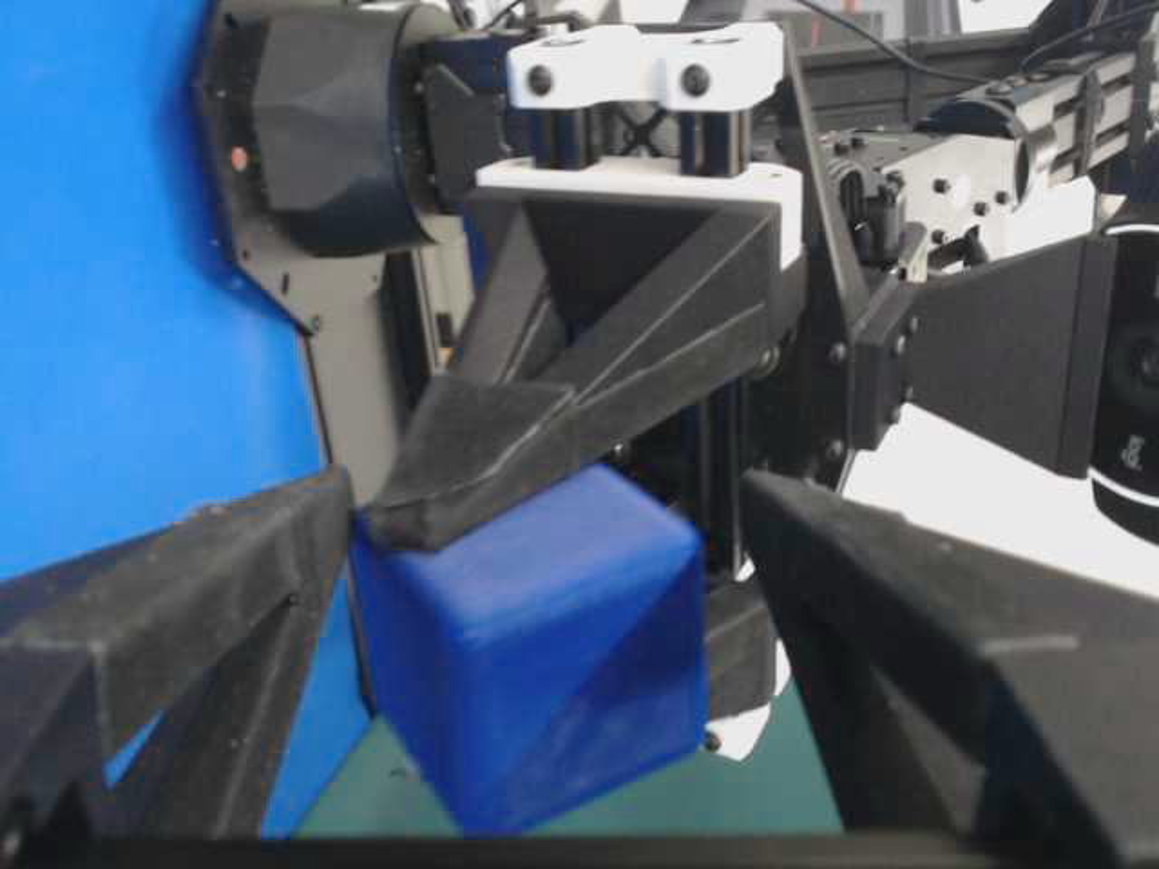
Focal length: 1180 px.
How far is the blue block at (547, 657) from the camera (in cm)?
16.3
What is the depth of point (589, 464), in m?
0.179
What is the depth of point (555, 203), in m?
0.207
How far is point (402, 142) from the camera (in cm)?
56.7
